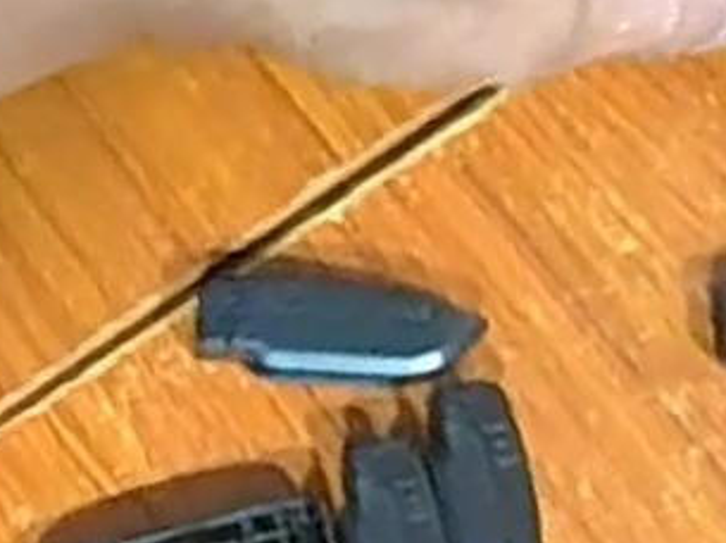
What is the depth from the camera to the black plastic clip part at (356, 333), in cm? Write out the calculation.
Edges: (195, 321), (482, 333)
Real span across the line of sight ≈ 5.6 cm
Span in pixels = √((482 − 195)² + (333 − 321)²) = 287 px
Focal length ≈ 1720 px
Depth = focal length × real span / span in pixels = 1720 × 5.6 / 287 = 33.6 cm
